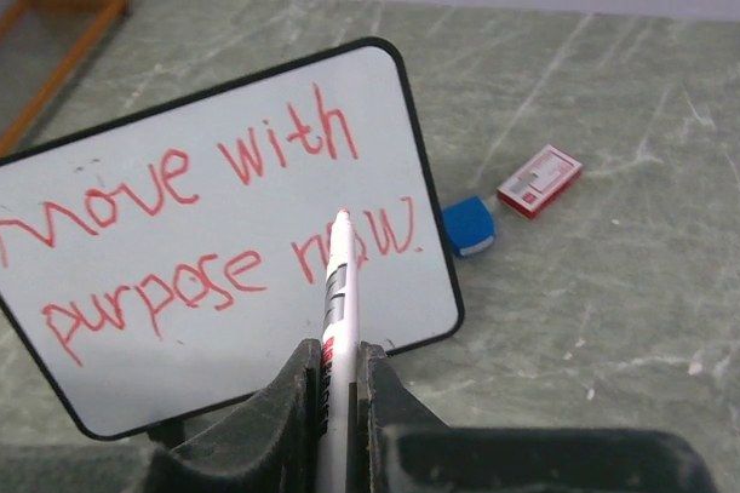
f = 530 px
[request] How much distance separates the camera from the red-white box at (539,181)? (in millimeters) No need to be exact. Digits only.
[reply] 453
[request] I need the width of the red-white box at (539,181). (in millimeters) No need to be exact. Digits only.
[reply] 39
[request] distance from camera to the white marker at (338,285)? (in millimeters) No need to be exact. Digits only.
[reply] 158
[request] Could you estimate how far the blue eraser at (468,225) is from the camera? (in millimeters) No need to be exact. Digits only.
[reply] 437
